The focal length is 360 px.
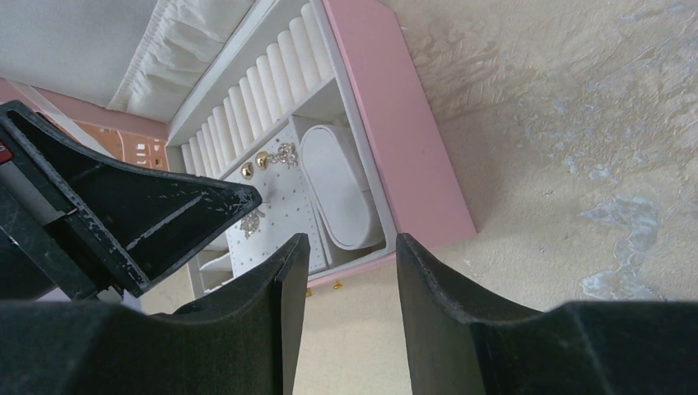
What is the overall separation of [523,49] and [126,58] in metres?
0.276

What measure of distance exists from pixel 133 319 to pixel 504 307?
0.064 meters

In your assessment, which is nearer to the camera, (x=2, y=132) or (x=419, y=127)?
(x=2, y=132)

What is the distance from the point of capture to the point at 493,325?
0.145 ft

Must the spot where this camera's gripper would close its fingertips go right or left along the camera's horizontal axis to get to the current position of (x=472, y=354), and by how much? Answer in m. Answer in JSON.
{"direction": "right", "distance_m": 0.019}

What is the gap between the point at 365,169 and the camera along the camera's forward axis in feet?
0.561

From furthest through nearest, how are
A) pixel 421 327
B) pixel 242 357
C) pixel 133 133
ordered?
pixel 133 133, pixel 421 327, pixel 242 357

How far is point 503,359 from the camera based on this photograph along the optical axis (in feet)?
0.162

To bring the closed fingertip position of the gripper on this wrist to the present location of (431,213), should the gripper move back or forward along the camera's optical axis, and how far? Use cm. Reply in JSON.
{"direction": "forward", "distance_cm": 4.2}

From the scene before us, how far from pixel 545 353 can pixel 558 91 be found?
0.191m

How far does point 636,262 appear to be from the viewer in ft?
0.562

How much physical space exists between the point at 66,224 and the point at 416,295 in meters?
0.157

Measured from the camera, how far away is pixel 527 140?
0.664 ft

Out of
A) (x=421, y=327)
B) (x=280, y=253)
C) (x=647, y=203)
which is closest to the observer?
(x=421, y=327)

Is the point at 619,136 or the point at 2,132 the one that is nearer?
the point at 2,132

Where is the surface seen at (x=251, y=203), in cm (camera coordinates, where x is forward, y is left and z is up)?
(21.9, 6.4, 0.0)

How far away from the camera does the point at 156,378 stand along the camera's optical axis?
42mm

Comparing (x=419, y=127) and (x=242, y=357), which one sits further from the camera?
(x=419, y=127)

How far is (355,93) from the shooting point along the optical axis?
181mm

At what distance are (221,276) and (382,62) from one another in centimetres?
22.7

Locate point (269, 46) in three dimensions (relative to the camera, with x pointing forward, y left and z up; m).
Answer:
(0.247, 0.060, 0.109)

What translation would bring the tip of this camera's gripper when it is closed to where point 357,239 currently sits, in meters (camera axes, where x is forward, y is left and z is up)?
(0.027, -0.003, -0.002)

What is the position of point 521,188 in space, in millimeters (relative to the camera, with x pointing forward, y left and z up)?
(206, -96, 8)

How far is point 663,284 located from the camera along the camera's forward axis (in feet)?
0.542

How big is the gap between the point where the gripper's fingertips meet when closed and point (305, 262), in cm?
2.4

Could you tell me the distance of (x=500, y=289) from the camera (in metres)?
0.217

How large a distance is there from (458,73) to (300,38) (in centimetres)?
10.3
